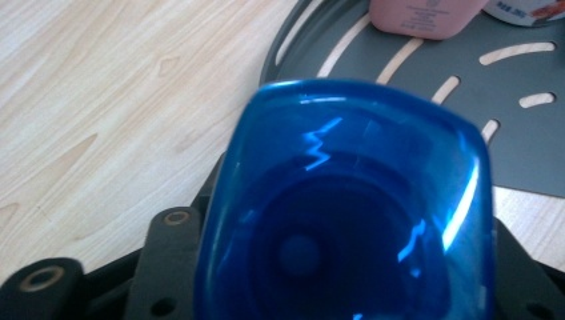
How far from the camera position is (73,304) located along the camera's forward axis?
55 millimetres

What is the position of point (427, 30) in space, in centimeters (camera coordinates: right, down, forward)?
(10.0, -9.1, 20.0)

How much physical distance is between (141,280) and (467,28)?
26.3 centimetres

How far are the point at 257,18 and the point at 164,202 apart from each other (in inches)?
6.20

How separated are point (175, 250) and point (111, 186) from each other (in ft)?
0.56

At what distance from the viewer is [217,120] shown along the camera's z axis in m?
0.21

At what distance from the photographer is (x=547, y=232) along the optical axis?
0.19m

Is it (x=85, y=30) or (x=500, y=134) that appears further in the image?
(x=85, y=30)

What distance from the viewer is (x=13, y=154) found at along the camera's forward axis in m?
0.21

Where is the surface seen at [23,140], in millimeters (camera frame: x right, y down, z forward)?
(-195, -15, 216)

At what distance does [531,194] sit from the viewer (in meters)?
0.19

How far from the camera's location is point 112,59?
22.7 cm

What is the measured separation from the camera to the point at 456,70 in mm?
211

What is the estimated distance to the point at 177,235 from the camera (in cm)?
7.0

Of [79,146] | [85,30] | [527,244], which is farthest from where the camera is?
[85,30]

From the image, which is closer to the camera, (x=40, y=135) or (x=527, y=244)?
(x=527, y=244)

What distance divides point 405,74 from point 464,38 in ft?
0.18
